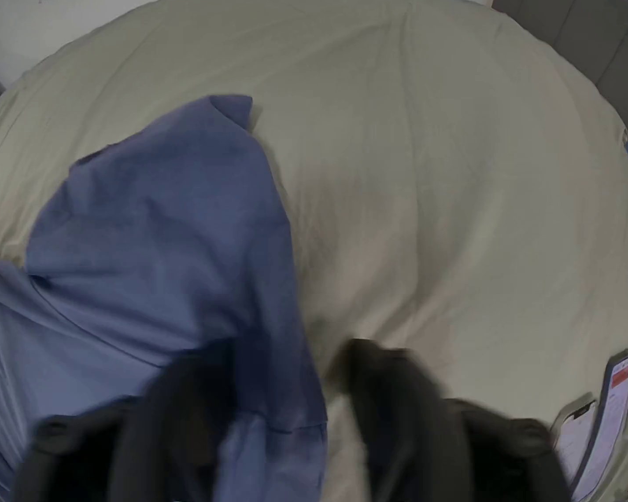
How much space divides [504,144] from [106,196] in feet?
0.95

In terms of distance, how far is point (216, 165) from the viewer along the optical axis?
132 mm

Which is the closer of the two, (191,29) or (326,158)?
(326,158)

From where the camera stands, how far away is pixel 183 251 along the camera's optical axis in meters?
0.12

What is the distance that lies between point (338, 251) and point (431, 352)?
66 mm

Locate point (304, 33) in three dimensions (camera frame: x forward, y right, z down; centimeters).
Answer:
(18.7, -0.4, -21.7)

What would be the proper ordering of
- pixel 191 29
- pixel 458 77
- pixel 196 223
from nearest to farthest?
1. pixel 196 223
2. pixel 458 77
3. pixel 191 29

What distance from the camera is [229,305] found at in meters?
0.11

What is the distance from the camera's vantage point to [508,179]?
0.440 ft

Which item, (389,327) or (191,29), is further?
(191,29)

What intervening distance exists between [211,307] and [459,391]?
0.13 meters

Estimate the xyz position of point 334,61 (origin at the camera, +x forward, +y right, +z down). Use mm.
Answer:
(167, 21, -156)

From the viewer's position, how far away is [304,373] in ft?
0.34

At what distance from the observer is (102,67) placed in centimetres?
19.3

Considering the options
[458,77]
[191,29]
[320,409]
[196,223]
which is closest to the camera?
[320,409]

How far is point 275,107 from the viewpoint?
147 mm

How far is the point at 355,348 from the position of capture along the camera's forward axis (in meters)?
0.10

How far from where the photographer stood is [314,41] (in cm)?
18.1

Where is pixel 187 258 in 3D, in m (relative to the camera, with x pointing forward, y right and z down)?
(0.118, -0.065, 0.004)

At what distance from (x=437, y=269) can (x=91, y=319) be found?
0.20m

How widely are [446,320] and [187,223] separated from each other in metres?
0.14

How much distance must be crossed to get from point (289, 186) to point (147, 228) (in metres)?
0.09
